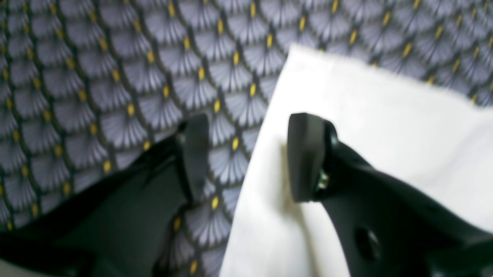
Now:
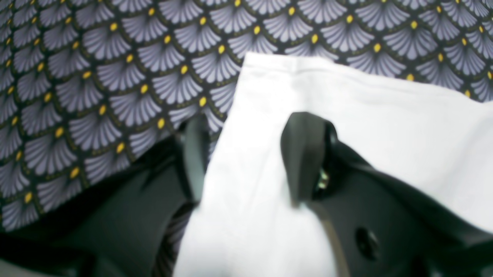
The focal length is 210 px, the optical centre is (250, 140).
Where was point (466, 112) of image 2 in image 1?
[467, 116]
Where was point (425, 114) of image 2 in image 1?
[435, 115]
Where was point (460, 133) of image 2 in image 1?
[460, 133]
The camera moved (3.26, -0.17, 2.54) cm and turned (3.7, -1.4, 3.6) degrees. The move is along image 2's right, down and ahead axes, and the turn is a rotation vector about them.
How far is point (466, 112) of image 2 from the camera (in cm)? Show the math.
In image 1: (467, 116)
Lens distortion: small
Without the rotation = (467, 116) rotated by (-3.7, 1.4, -3.6) degrees = (475, 115)
Parallax in x = 475 - 466 = 9 px, too small to triangulate
Depth ~ 11.6 cm
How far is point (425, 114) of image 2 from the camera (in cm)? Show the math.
In image 1: (435, 115)
Lens distortion: small
Without the rotation = (435, 115) rotated by (-3.7, 1.4, -3.6) degrees = (441, 116)
Parallax in x = 441 - 425 = 16 px
Pixels from centre = 441 - 250 = 191 px
Depth = (focal length * move right - pixels from centre * move ahead) / parallax = (210 * 3.26 - 191 * 2.54) / 16 = (684.6 - 485.14) / 16 = 199.46 / 16 = 12.5 cm
